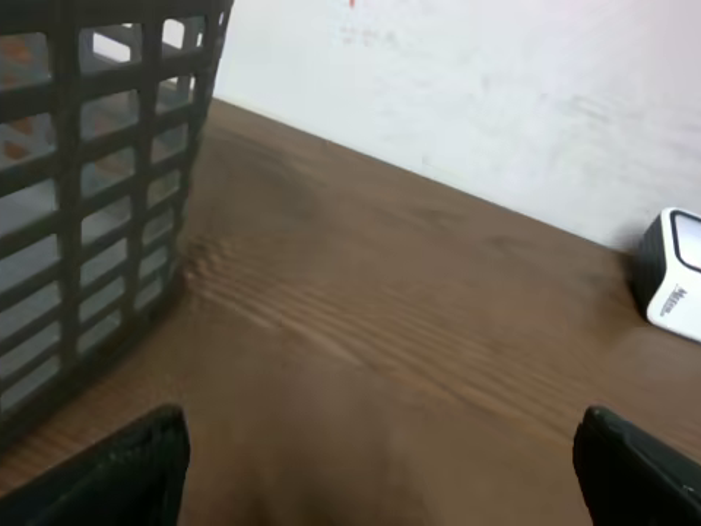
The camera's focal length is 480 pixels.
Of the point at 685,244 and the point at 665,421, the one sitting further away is the point at 685,244.
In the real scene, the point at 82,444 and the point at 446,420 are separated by 8.0 in, point to point.
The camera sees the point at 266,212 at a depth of 17.5 in.
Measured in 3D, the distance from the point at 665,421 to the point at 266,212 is 14.8 in.
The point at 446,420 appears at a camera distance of 11.9 in.
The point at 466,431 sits 11.8 in from the camera.
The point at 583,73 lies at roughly 19.6 in from the camera.
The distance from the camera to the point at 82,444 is 9.3 in.
